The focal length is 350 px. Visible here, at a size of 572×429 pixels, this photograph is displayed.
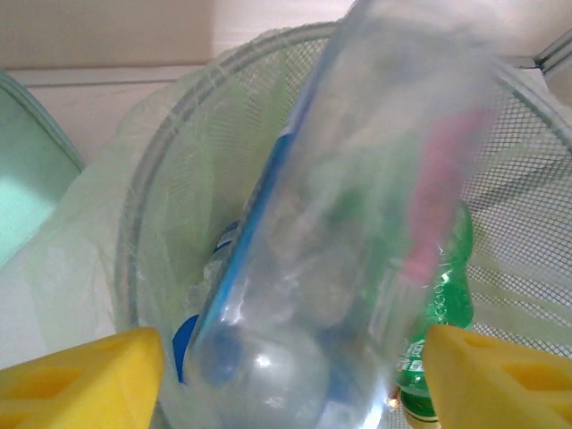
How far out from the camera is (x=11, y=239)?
0.340 m

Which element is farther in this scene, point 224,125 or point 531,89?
point 531,89

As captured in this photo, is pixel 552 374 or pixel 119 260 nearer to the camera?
pixel 552 374

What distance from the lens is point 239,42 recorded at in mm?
479

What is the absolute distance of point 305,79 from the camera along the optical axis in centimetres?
18.4

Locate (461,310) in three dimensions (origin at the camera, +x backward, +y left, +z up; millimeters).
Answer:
(-192, -96, -53)

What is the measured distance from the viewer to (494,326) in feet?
0.864

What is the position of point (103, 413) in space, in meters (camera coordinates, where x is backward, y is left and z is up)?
(-0.067, 0.035, -0.039)

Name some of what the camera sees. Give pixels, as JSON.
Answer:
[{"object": "pink-labelled bottle", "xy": [357, 206]}]

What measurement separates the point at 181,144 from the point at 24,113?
0.188 metres

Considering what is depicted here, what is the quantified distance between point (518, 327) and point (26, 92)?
1.266 feet

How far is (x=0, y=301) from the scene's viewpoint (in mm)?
356

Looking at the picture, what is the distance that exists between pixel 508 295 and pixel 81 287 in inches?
15.85

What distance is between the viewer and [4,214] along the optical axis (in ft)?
1.009

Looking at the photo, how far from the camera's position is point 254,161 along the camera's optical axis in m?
0.205

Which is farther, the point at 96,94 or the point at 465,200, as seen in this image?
the point at 96,94

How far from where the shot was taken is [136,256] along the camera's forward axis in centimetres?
13.0

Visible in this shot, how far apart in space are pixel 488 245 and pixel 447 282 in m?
0.103
